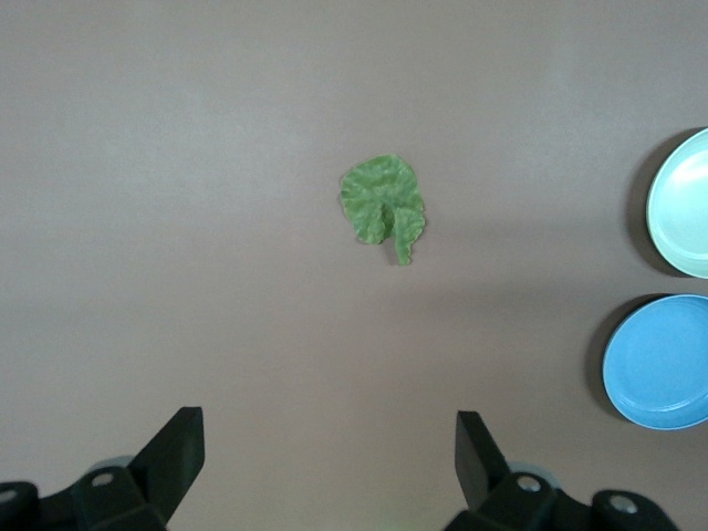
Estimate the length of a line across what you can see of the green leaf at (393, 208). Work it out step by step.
Actual span: about 9.6 cm
Opposite edges: (350, 221), (422, 201)
Span in pixels = sqrt((422 - 350)^2 + (221 - 201)^2) = 75 px
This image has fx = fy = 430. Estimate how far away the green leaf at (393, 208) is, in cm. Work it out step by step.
Distance = focal length * actual span / span in pixels = 430 * 9.6 / 75 = 55.0 cm
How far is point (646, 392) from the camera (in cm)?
60.3
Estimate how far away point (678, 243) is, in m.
0.561
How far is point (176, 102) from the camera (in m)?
0.535
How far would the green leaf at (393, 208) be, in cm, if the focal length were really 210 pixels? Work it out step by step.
Distance = focal length * actual span / span in pixels = 210 * 9.6 / 75 = 26.9 cm
